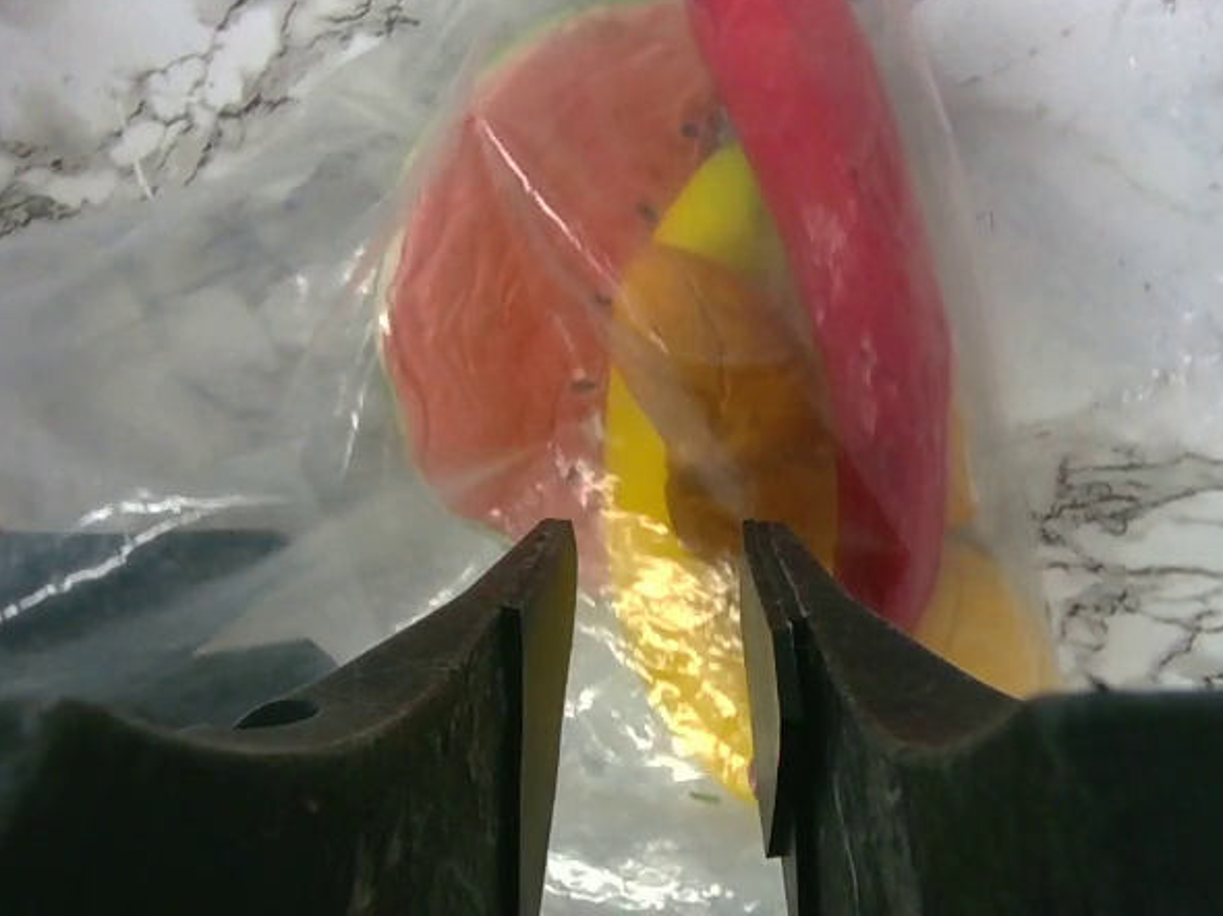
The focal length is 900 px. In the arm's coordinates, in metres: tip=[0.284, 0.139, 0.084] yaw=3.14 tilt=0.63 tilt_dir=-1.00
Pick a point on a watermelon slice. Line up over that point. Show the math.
Watermelon slice: pixel (581, 133)
Going straight down, the gripper lands at: (689, 503)
Offset right in the image ≈ -0.028 m
Offset up in the image ≈ 0.063 m
Image right, in the arm's axes = (cos(yaw), sin(yaw)) = (cos(3.14), sin(3.14)) = (-1.000, 0.002)
Image up, in the arm's axes = (-sin(yaw), cos(yaw)) = (-0.002, -1.000)
Move = offset right × image right + offset up × image up = -0.028 × (-1.000, 0.002) + 0.063 × (-0.002, -1.000) = (0.028, -0.063) m
Goal = tip + move = (0.284, 0.139) + (0.028, -0.063) = (0.312, 0.076) m
Length of the move = √(0.028² + (-0.063)²) = 0.069 m
Lined up already (within 0.02 m)? 0.069 ≥ 0.02, so no
